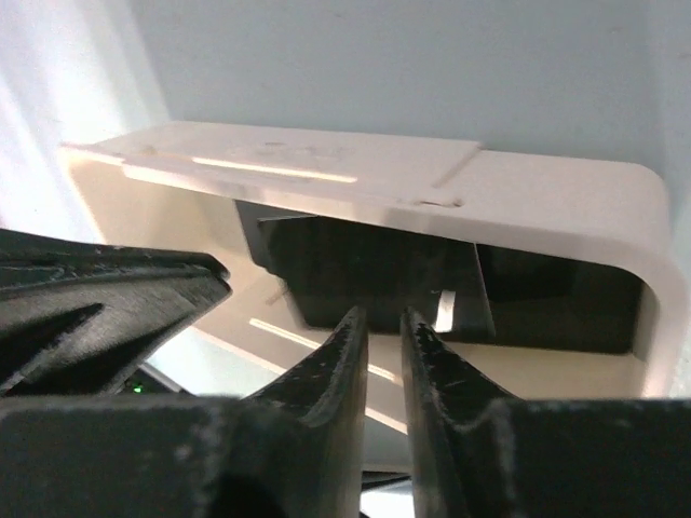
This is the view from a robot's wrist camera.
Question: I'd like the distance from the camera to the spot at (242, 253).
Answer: Close to 29.1 cm.

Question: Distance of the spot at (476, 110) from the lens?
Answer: Depth: 15.6 cm.

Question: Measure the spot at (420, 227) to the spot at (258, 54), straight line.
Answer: 13.3 cm or so.

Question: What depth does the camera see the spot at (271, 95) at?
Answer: Estimated at 21.4 cm.

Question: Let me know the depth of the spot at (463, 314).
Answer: Estimated at 17.8 cm.

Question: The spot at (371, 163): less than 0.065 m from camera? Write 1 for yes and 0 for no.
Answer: 0

